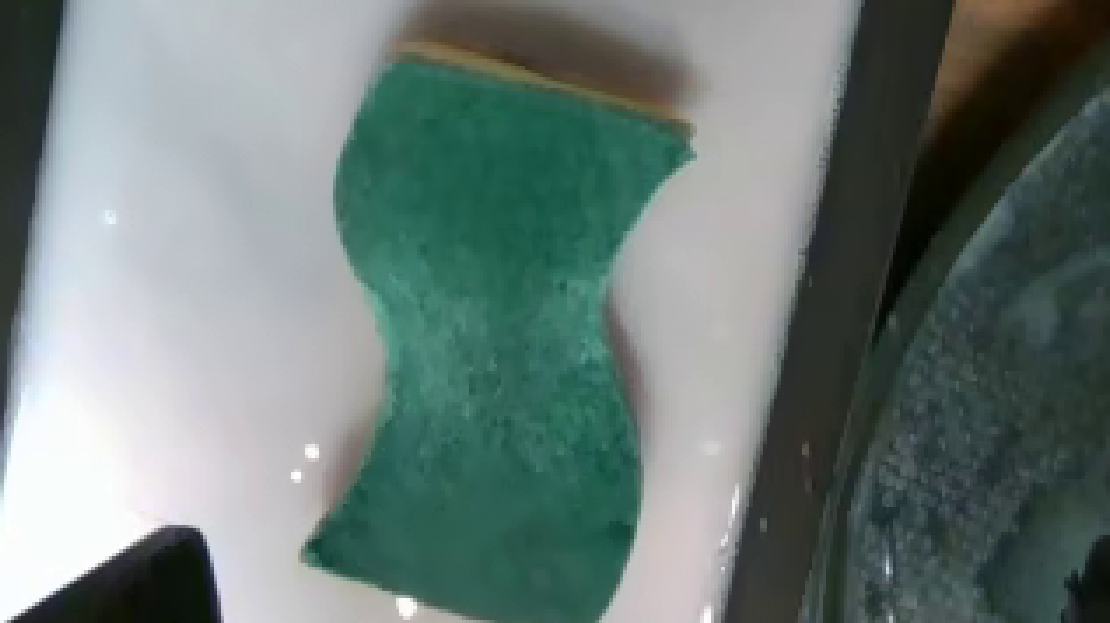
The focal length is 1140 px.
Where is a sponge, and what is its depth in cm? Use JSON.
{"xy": [502, 173], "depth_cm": 22.7}
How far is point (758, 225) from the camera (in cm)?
26.0
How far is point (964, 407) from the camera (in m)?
0.270
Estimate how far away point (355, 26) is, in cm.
24.7
